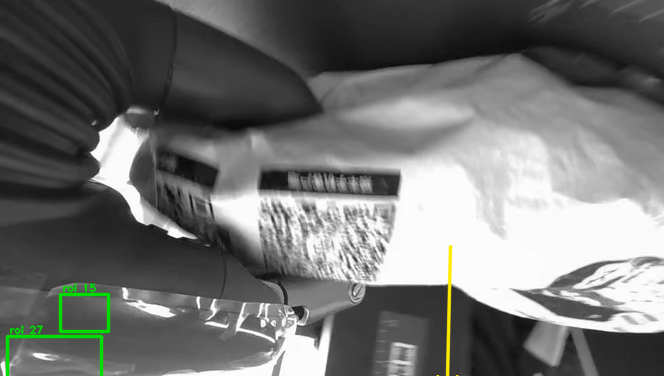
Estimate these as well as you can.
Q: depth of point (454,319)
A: 358 millimetres
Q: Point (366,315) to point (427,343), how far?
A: 70 millimetres
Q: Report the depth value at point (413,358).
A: 342 millimetres
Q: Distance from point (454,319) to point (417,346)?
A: 50 millimetres
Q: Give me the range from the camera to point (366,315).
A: 352 millimetres
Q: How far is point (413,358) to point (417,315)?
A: 42 millimetres
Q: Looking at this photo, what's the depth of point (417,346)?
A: 346 millimetres
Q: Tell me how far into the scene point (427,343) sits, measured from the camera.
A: 348 millimetres
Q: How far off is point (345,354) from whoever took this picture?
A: 340 millimetres
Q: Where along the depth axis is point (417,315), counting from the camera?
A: 356 millimetres
